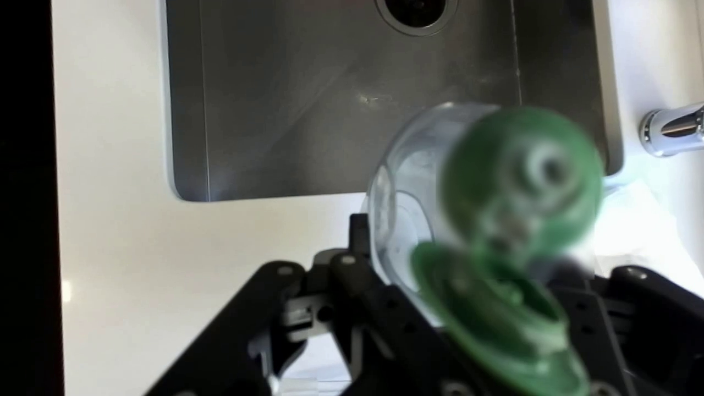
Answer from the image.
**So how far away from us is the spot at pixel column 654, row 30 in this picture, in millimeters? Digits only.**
400

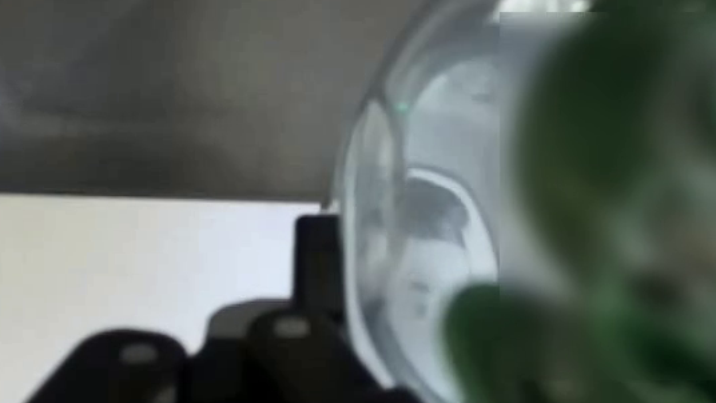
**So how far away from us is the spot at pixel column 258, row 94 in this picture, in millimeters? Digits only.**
546

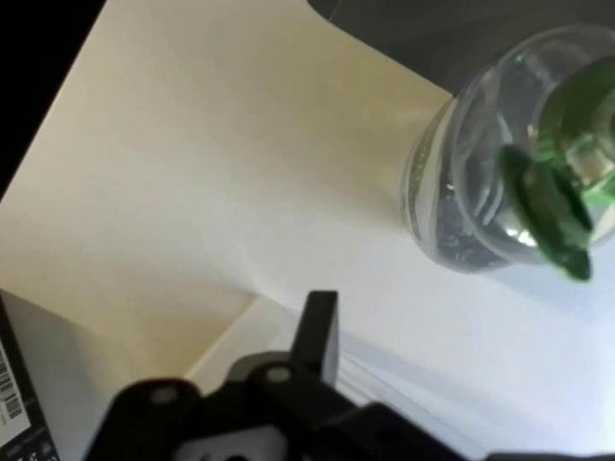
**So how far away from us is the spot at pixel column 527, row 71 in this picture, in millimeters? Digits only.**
154

